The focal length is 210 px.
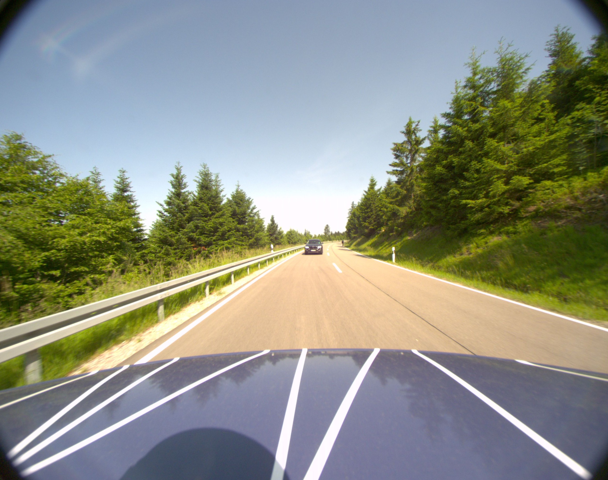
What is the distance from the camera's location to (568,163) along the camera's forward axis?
1080 cm

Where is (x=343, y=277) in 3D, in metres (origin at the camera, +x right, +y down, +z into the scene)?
(1.69, 1.53, 9.30)

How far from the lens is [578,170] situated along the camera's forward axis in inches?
403

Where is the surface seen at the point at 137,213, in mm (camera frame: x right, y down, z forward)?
(-8458, -1435, 10771)

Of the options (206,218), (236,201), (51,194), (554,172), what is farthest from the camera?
(236,201)

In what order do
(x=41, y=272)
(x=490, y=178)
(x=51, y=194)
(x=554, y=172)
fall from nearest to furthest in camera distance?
(x=41, y=272) < (x=51, y=194) < (x=554, y=172) < (x=490, y=178)

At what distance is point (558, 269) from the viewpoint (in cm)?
687

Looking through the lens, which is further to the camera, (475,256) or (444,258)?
(444,258)

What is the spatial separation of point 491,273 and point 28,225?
16.2 meters

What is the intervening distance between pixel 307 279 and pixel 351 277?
1.93 m

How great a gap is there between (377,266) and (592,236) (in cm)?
804

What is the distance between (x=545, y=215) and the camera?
9.05 m

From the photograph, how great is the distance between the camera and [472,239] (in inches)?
464

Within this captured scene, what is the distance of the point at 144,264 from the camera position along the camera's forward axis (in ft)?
69.5

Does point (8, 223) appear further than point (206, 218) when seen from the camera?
No

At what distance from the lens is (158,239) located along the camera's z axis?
19.6 metres

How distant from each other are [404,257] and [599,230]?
10.5 metres

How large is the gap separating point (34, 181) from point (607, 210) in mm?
19940

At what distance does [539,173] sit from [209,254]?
22.8 metres

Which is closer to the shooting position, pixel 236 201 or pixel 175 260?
pixel 175 260

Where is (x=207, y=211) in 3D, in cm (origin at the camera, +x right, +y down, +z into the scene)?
(-933, -299, 2051)

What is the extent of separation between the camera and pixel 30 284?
6.96m

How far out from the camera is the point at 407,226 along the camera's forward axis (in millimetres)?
23046
